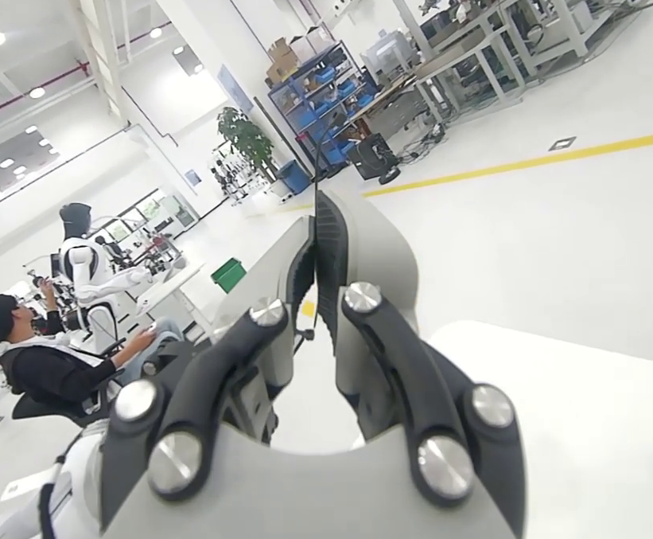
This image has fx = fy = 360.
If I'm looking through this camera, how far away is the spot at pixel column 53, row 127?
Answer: about 5.61 m
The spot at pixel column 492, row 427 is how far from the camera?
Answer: about 0.07 m
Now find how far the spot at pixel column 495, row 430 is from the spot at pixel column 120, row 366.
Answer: about 2.18 m
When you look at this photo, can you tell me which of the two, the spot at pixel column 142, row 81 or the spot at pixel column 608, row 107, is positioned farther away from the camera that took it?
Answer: the spot at pixel column 142, row 81
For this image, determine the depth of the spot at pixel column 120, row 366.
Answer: about 1.89 m
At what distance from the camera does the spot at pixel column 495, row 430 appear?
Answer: about 0.07 m
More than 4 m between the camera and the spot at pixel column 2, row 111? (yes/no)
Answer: yes
